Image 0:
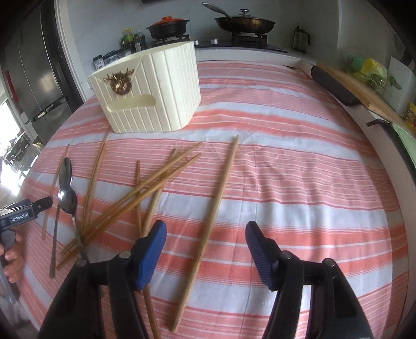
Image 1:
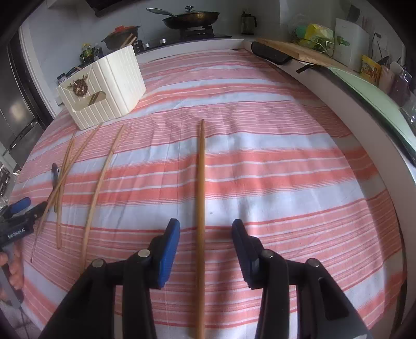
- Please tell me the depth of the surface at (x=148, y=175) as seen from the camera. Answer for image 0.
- 191 millimetres
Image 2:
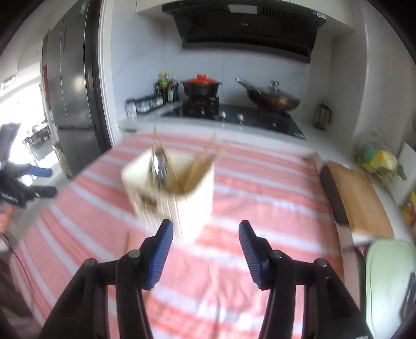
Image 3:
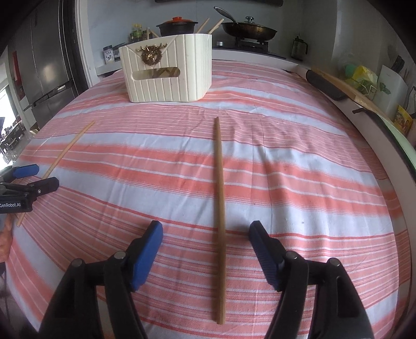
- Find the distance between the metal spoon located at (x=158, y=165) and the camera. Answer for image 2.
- 361 millimetres
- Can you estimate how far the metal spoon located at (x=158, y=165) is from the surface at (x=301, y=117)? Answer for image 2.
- 1106 millimetres
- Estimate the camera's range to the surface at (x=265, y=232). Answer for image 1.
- 122 millimetres
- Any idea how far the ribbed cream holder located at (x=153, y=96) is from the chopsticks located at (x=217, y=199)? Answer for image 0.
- 158 millimetres
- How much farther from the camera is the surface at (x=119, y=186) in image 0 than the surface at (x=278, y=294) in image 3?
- 99 millimetres
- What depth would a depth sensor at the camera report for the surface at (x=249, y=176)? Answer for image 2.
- 490 millimetres
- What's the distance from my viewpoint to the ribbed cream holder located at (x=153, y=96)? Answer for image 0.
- 188 millimetres
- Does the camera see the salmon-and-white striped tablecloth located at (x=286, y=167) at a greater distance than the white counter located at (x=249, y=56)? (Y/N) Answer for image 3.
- N
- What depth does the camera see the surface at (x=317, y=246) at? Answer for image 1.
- 105 millimetres
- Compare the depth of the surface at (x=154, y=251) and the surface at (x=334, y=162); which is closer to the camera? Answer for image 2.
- the surface at (x=154, y=251)
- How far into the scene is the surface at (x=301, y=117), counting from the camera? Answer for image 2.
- 964 millimetres
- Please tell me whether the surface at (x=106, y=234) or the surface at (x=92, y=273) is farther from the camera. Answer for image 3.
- the surface at (x=106, y=234)
